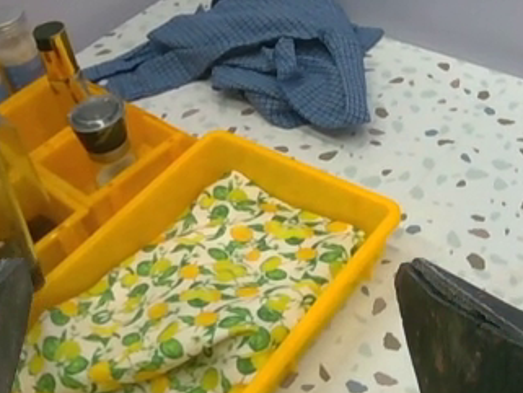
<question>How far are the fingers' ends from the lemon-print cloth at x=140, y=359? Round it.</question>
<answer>Roughly 43 centimetres</answer>
